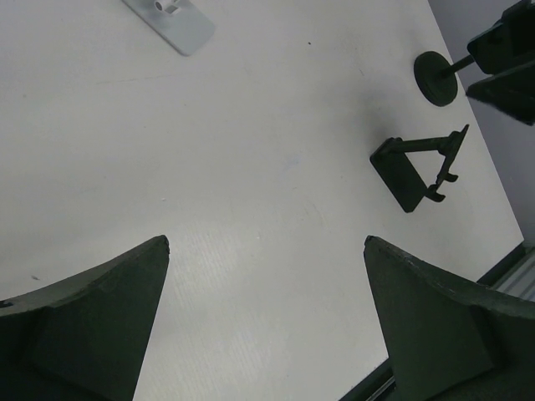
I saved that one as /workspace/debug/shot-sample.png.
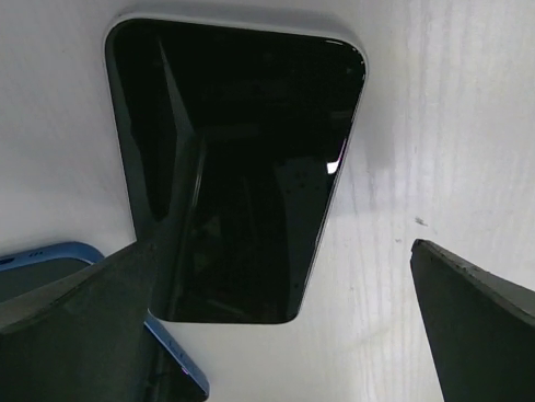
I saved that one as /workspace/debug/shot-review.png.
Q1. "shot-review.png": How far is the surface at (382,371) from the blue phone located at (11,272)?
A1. 21.5 cm

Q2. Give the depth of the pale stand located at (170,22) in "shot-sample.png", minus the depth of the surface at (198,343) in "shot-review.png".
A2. 15.8 cm

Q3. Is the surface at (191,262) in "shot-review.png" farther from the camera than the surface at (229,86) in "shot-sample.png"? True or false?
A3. false

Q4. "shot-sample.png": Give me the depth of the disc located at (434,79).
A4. 62.4 cm

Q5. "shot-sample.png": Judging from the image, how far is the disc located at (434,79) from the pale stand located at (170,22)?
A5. 49.5 cm

